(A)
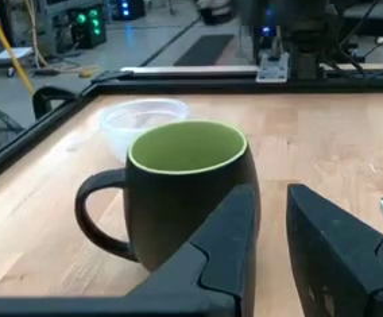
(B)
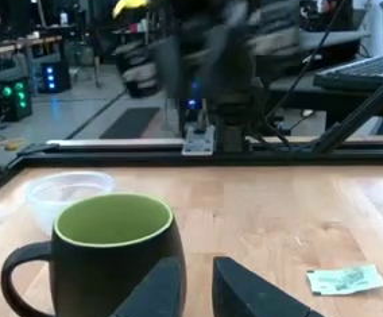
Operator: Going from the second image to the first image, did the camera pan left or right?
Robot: left
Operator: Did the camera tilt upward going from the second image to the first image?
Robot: no
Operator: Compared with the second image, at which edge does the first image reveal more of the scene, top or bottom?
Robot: bottom
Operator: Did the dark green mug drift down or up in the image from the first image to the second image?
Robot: down
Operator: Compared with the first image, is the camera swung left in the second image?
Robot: no
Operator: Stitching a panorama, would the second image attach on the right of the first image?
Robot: yes
